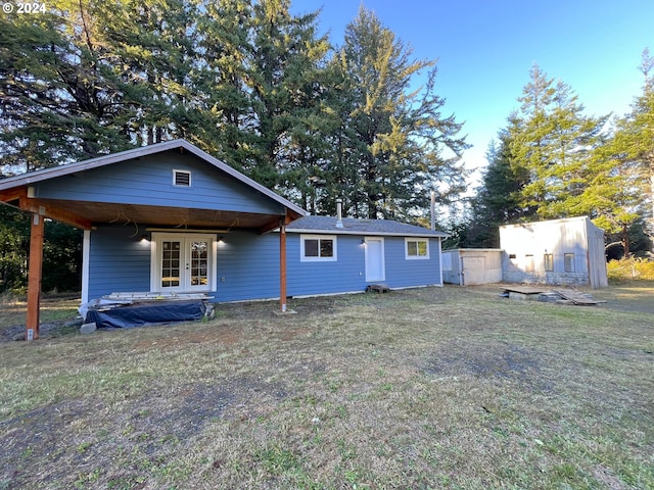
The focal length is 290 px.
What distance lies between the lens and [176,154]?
5734mm

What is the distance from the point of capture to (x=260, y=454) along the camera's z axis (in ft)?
6.25

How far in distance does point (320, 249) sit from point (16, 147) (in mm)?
13175

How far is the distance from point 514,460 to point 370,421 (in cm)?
97

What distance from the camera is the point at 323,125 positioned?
16141mm

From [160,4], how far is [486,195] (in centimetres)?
2405

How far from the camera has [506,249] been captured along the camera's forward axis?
14.8m

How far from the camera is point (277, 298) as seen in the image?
9.27m

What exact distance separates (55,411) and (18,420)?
8.9 inches

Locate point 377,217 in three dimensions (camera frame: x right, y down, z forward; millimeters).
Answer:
(3539, -1894, 19984)

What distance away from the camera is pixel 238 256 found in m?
8.73

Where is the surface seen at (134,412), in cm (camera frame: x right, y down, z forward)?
(-167, 145, 247)

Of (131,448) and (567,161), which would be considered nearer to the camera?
(131,448)

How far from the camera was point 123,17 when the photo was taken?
13.3m

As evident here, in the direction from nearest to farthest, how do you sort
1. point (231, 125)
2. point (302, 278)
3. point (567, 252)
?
point (302, 278)
point (567, 252)
point (231, 125)

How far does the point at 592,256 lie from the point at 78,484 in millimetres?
16156

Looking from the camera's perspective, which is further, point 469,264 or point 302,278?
point 469,264

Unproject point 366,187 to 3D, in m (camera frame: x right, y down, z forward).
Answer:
(2.58, -3.79, 18.77)

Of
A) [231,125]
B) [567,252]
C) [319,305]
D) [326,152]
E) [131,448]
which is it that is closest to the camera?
[131,448]

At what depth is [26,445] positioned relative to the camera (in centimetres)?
205

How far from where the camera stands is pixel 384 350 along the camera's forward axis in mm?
4078

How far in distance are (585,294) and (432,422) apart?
385 inches
